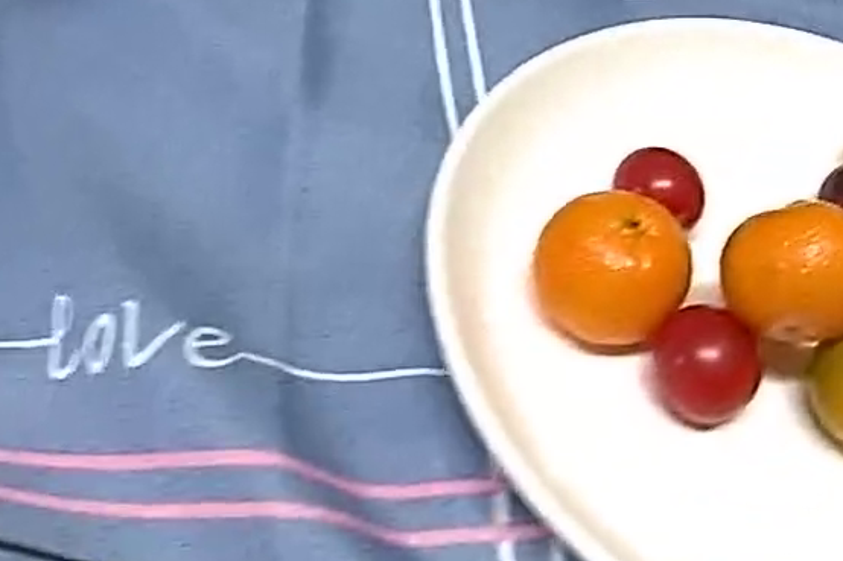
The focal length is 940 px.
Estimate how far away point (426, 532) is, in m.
0.249
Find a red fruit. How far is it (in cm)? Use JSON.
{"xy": [659, 174], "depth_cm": 28.6}
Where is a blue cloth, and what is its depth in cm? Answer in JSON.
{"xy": [84, 285], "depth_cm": 28.3}
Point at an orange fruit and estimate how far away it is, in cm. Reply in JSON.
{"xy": [609, 263], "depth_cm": 25.4}
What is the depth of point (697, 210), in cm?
29.0
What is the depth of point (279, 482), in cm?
24.6
